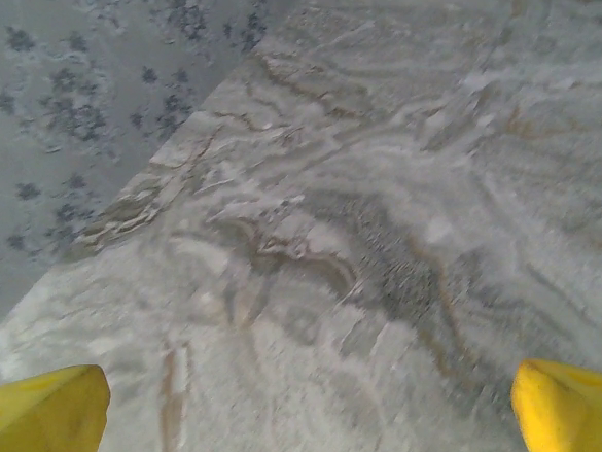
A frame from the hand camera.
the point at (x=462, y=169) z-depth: 21 cm
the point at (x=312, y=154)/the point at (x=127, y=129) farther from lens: the point at (x=127, y=129)
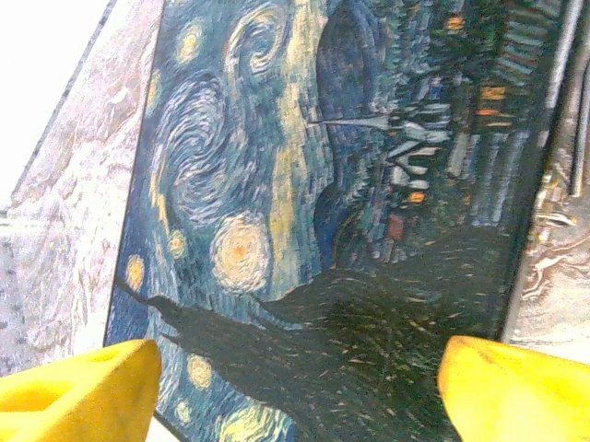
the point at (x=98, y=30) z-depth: 41 cm
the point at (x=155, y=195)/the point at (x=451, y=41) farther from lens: the point at (x=155, y=195)
